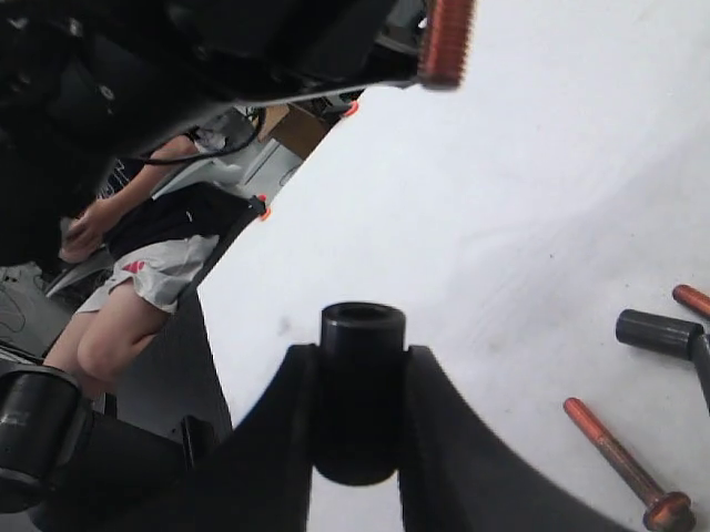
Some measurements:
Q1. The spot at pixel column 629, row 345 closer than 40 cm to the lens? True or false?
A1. true

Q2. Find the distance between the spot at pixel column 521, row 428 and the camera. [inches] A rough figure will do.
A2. It's about 11 in away.

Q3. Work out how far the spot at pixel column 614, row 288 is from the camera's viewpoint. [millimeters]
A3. 296 mm or so.

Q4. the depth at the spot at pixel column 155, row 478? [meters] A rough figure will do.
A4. The depth is 0.44 m.

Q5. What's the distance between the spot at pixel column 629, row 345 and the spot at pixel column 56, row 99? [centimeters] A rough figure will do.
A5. Looks like 27 cm.

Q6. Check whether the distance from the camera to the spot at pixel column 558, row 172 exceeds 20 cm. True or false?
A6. true

